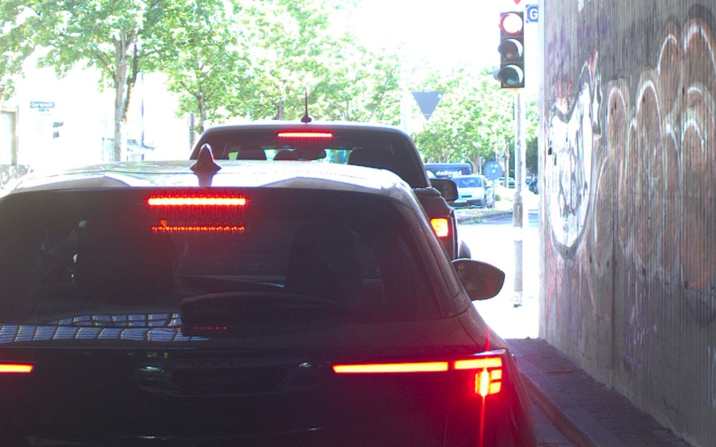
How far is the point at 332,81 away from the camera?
78.4 metres

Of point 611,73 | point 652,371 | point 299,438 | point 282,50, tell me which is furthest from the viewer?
point 282,50

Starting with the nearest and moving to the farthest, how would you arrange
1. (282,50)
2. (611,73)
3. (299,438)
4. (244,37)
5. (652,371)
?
(299,438)
(652,371)
(611,73)
(244,37)
(282,50)

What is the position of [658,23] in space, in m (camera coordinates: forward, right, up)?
(10.85, 1.76, 1.16)

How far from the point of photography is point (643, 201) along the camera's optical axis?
11382 mm

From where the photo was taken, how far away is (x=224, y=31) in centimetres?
6003

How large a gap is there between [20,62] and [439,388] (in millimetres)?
55298

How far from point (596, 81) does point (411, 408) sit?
9.40 meters

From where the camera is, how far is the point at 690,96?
9900 mm

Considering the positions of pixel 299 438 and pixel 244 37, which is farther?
pixel 244 37

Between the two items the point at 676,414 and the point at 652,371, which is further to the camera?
the point at 652,371

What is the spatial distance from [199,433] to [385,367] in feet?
1.50

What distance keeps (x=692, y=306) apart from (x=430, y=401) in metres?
5.81

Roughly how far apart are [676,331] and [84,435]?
254 inches

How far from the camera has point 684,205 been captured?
10026 millimetres

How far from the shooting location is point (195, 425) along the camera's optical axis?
14.0ft

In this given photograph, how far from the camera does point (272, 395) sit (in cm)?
428

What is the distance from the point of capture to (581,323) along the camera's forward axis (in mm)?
14273

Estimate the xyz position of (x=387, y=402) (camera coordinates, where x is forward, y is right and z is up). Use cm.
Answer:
(430, 7, -41)

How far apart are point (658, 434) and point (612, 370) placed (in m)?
2.44

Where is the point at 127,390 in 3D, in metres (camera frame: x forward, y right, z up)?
(4.27, -0.53, -0.38)

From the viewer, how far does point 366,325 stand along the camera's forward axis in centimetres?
454
